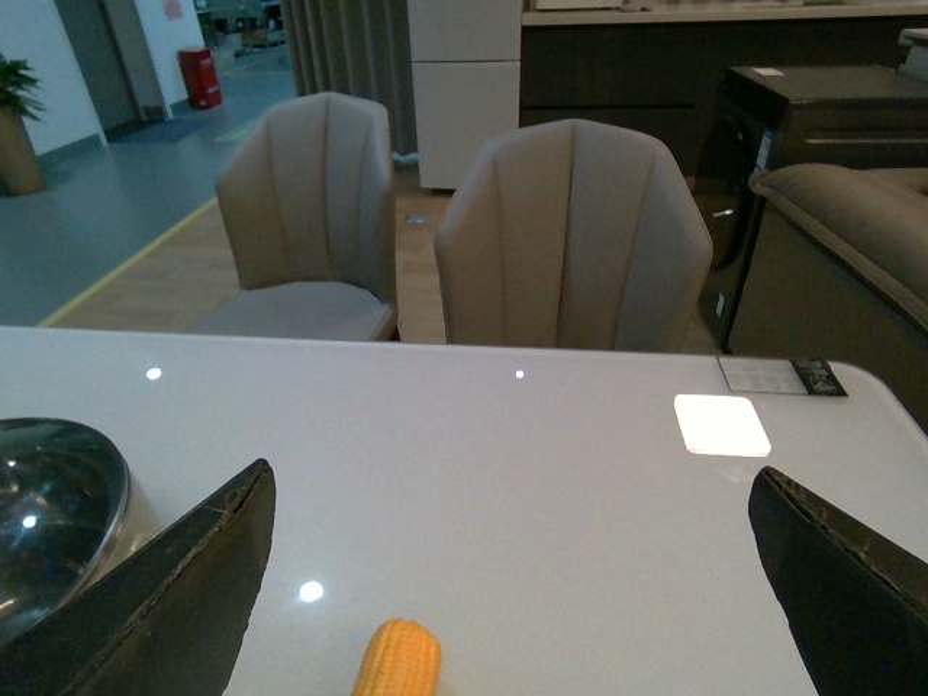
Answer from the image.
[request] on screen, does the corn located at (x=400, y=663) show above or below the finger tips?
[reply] below
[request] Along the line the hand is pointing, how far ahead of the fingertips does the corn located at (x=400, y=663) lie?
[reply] 5.9 in
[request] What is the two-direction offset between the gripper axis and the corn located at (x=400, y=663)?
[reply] left 2.0 in; down 11.6 in
